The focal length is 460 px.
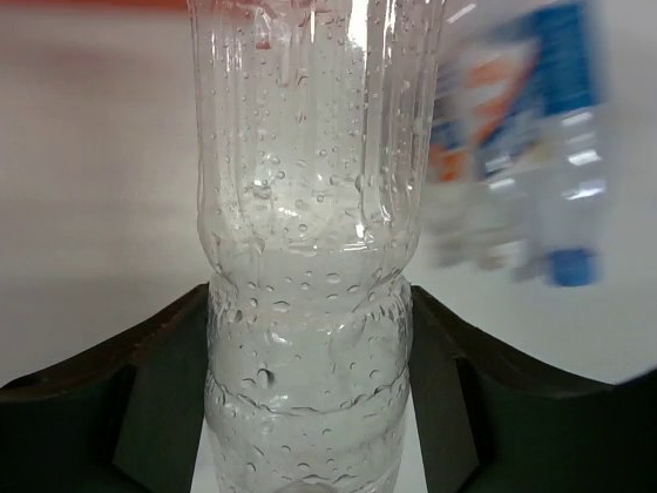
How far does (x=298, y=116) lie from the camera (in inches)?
4.40

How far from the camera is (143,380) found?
0.09 metres

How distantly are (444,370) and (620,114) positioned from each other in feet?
1.31

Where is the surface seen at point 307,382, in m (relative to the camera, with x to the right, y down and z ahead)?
(-0.005, 0.035, 0.121)

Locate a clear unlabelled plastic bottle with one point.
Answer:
[304,251]

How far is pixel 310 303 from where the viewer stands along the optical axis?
0.12 metres

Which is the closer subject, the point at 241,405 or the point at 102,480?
the point at 102,480

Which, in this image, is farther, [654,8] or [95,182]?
[654,8]

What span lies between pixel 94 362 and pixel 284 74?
0.07 metres

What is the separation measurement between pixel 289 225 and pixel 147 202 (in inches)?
5.68

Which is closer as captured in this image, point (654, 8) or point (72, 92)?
point (72, 92)

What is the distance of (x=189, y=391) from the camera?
0.382 feet

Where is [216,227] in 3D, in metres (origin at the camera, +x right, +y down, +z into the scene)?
(-0.029, -0.005, 0.119)

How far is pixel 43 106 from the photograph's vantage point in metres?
0.21

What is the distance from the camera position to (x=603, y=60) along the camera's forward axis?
38.0cm

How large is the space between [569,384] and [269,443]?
3.24 inches

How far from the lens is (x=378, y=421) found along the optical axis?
0.13 metres

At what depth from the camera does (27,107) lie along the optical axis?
0.21 metres
